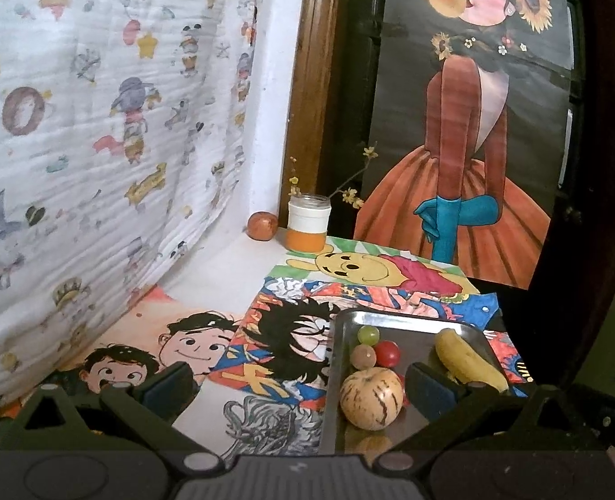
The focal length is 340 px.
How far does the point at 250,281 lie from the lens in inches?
20.27

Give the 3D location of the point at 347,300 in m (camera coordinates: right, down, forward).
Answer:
(0.059, 0.074, 0.483)

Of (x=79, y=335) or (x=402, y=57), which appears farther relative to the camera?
(x=402, y=57)

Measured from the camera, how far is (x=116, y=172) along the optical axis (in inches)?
10.48

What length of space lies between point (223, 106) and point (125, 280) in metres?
0.302

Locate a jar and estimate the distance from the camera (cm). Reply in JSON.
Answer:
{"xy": [307, 225], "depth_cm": 64.6}

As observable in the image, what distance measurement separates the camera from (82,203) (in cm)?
23.1

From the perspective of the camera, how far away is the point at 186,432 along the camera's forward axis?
21.0 cm

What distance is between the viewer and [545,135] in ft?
2.503

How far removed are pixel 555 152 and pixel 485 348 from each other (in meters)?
0.784

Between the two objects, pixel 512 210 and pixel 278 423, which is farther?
pixel 512 210

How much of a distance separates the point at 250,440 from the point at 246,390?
0.207ft

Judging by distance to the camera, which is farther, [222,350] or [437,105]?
[437,105]

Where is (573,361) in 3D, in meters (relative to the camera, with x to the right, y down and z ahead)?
(0.798, 0.303, 0.712)

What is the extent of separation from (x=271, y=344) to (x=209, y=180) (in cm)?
25.6

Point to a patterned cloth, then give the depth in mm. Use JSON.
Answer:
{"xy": [71, 152], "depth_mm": 205}

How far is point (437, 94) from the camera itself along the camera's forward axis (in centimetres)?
80.7

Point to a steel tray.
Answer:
(335, 376)

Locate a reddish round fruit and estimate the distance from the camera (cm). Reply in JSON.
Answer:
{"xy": [263, 226], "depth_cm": 69.0}

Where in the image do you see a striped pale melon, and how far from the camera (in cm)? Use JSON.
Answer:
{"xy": [370, 399], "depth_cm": 23.6}

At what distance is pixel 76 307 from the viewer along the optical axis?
236 mm

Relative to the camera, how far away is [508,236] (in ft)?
2.876
